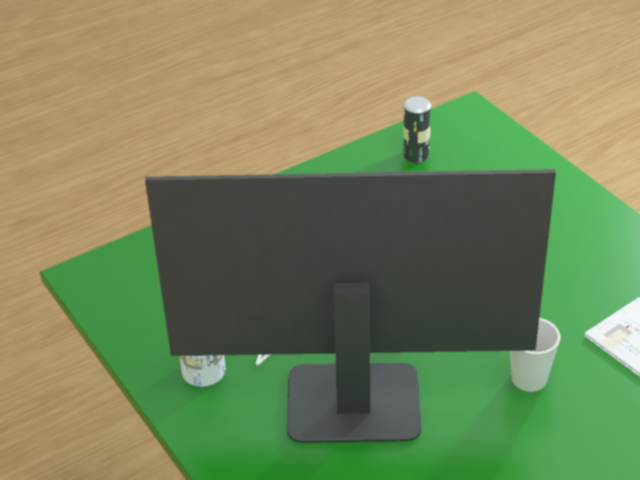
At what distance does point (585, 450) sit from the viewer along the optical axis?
2091mm

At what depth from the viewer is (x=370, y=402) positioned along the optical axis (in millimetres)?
2168

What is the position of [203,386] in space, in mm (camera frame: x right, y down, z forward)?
(-197, 248, 2213)

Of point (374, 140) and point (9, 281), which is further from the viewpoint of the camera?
point (9, 281)

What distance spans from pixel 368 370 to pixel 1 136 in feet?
7.564

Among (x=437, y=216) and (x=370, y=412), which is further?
(x=370, y=412)

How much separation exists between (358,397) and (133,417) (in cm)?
117.6

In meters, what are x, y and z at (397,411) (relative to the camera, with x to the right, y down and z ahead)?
(0.128, 0.282, 2.151)

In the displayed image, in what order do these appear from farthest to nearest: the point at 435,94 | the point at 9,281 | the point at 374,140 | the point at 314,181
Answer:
the point at 435,94 > the point at 9,281 > the point at 374,140 > the point at 314,181

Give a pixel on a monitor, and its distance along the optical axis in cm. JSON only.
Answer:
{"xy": [352, 279], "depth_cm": 199.0}

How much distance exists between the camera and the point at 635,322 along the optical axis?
2.292 m

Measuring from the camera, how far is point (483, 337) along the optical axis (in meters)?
2.070

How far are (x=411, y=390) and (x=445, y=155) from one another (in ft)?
2.184

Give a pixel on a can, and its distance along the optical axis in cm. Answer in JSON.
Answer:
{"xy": [416, 130], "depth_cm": 260.9}

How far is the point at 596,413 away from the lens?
214.9 cm

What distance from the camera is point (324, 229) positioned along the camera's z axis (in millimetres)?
1925

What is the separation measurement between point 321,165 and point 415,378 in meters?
0.626

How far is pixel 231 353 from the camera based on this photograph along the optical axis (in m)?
2.097

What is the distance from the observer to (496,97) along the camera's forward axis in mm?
4140
